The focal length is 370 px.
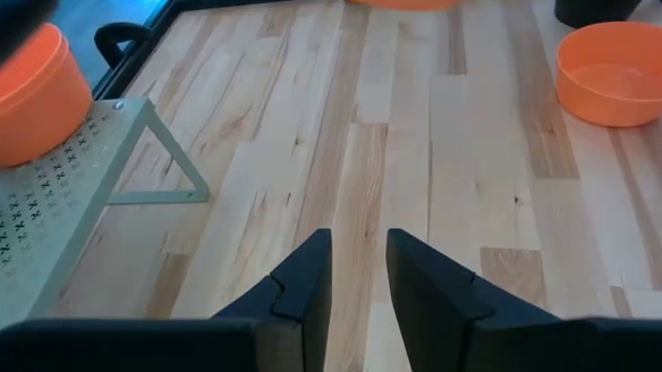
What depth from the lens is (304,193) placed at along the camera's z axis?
380 mm

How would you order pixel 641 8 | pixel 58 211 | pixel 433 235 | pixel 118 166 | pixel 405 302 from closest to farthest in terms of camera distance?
pixel 405 302 < pixel 58 211 < pixel 118 166 < pixel 433 235 < pixel 641 8

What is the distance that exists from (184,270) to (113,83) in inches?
14.21

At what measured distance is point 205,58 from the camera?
1.858 feet

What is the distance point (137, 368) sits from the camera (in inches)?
1.44

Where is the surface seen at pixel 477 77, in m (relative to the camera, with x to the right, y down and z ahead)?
(0.174, -0.129, 0.435)

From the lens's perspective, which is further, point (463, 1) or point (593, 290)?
point (463, 1)

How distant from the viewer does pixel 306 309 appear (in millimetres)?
62

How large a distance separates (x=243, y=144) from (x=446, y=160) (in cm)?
23.2

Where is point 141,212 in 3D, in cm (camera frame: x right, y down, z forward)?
(-21.1, 3.0, 40.4)

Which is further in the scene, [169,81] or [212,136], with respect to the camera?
[169,81]

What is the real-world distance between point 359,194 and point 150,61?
447mm

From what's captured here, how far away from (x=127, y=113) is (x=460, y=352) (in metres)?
0.30

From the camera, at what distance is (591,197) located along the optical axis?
0.32m

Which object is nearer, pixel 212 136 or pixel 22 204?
pixel 22 204

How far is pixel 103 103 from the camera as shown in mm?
296

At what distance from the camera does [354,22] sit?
0.55 meters

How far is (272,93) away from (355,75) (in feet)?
0.36

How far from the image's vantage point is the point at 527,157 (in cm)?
35.7

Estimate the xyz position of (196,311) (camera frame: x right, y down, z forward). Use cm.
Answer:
(-12.0, 11.1, 32.5)

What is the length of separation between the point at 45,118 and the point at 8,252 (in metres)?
0.09

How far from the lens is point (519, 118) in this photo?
1.271 feet

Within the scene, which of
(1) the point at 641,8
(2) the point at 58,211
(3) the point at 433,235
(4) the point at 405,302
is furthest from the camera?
(1) the point at 641,8
